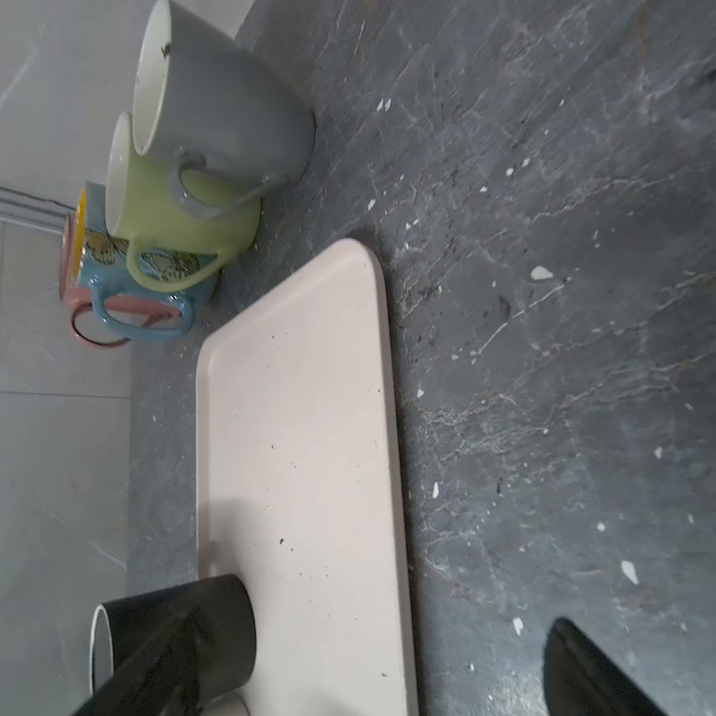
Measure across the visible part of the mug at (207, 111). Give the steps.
Actual size: about 8.7 cm
Opposite edges: (158, 163), (258, 58)
Size in the image = sqrt((258 - 158)^2 + (163 - 58)^2) = 145 px
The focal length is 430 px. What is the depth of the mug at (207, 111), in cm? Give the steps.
Distance = focal length * actual size / size in the image = 430 * 8.7 / 145 = 25.8 cm
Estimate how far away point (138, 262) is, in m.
0.329
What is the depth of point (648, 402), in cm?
14.3
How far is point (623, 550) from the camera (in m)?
0.146
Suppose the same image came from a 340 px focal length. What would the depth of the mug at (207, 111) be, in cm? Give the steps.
Distance = focal length * actual size / size in the image = 340 * 8.7 / 145 = 20.4 cm
